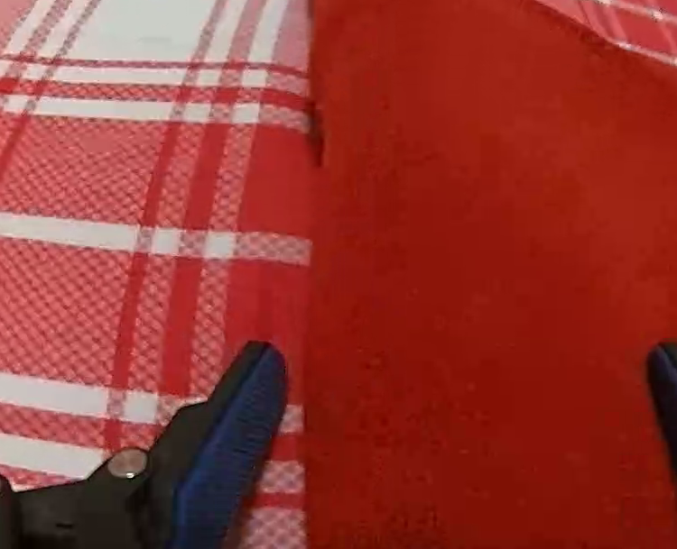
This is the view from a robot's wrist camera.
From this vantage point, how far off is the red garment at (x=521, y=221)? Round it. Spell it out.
Eleven centimetres.

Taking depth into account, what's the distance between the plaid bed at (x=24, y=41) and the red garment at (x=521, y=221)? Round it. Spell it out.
Sixteen centimetres.

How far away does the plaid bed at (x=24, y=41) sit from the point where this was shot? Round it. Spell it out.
Fifteen centimetres.

